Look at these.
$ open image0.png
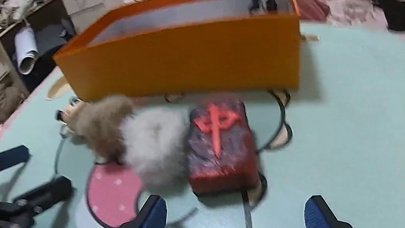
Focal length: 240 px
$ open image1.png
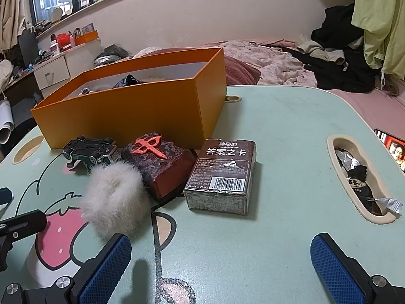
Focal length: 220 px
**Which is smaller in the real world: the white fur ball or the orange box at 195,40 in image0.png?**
the white fur ball

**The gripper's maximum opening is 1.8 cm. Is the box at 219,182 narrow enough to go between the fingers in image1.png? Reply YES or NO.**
NO

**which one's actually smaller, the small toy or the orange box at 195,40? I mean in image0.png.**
the small toy

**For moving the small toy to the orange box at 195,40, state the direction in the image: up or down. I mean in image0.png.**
up

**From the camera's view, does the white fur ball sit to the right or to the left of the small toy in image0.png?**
left

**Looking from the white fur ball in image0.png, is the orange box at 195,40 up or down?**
up

